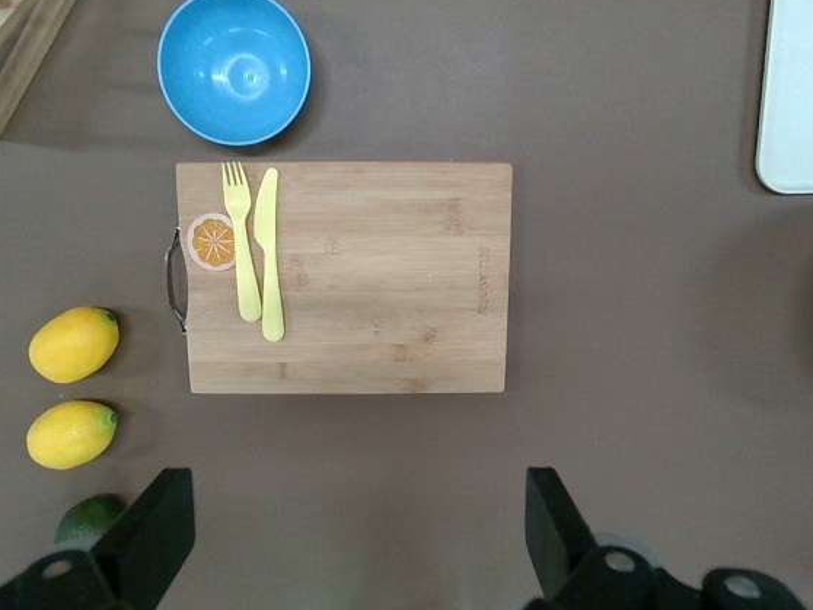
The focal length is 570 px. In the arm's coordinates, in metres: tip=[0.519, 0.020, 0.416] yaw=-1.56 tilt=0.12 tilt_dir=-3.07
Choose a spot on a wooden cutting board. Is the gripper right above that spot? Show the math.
Wooden cutting board: pixel (394, 249)
Where the gripper would land: (383, 246)
Error right in the picture ≈ 0.010 m
Error up in the picture ≈ -0.003 m
Picture right, in the arm's axes = (cos(yaw), sin(yaw)) = (cos(-1.56), sin(-1.56)) = (0.011, -1.000)
Picture up, in the arm's axes = (-sin(yaw), cos(yaw)) = (1.000, 0.011)
Move = error right × picture right + error up × picture up = 0.010 × (0.011, -1.000) + (-0.003) × (1.000, 0.011) = (-0.003, -0.010) m
Target = tip + move = (0.519, 0.020) + (-0.003, -0.010) = (0.516, 0.010) m
Distance to move = √((-0.003)² + (-0.010)²) = 0.010 m
Lined up (within 0.02 m)? 0.010 < 0.02, so yes
